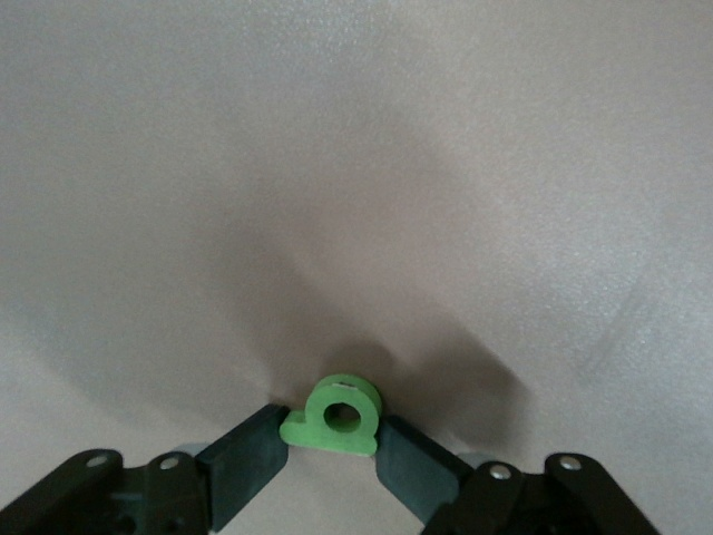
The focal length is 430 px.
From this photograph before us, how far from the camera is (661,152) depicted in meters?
0.113

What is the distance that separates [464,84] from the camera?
0.380ft

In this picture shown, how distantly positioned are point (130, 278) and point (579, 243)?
0.140m

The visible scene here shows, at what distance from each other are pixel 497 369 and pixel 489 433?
0.022 metres

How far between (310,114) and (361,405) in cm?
8.7

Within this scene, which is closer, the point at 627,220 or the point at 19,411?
the point at 627,220

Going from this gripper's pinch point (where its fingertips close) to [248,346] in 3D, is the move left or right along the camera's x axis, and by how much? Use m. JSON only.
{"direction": "left", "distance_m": 0.026}

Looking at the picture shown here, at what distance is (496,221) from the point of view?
123 millimetres

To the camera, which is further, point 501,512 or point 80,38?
point 80,38

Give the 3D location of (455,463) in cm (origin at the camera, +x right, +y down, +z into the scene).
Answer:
(2.5, 5.1, 11.4)

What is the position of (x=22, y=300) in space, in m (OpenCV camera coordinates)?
(-0.118, 0.010, 0.150)

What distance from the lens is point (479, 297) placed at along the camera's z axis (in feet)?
0.420

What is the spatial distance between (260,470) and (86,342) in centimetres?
7.8

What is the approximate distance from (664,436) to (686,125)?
90 mm

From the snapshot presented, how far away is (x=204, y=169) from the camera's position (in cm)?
13.1

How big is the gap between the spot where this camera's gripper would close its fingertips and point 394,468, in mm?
47

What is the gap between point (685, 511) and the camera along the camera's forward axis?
0.134 metres

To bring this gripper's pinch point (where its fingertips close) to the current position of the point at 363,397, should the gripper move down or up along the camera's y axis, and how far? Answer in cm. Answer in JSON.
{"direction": "up", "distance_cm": 2.5}

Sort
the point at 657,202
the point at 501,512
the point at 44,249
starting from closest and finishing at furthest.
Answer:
the point at 501,512 < the point at 657,202 < the point at 44,249

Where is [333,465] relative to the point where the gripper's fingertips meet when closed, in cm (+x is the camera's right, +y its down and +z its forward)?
(0.1, 0.4, -1.7)

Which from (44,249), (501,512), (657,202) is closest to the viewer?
(501,512)

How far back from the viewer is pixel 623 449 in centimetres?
13.2

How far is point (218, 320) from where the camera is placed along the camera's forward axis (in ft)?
0.463

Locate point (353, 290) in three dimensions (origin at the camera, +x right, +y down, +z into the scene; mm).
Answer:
(-2, 6, 133)

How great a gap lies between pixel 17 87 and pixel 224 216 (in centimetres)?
7.6

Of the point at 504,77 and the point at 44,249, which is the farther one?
the point at 44,249

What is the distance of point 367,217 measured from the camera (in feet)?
0.417
